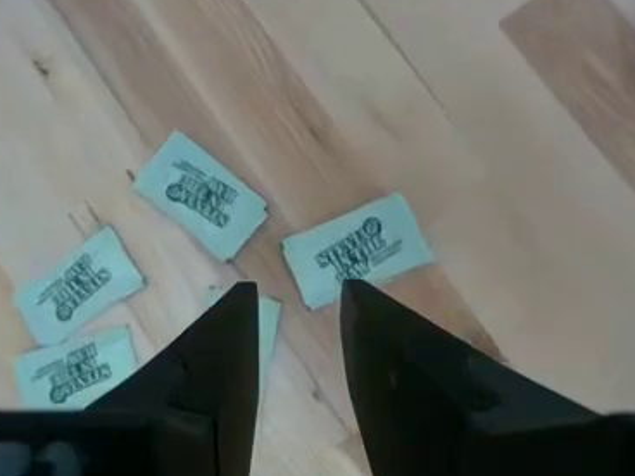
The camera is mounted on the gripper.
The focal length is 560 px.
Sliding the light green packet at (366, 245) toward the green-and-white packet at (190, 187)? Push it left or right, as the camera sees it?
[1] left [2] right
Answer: 1
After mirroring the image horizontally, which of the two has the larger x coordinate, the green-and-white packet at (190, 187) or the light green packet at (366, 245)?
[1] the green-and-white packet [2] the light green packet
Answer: 1
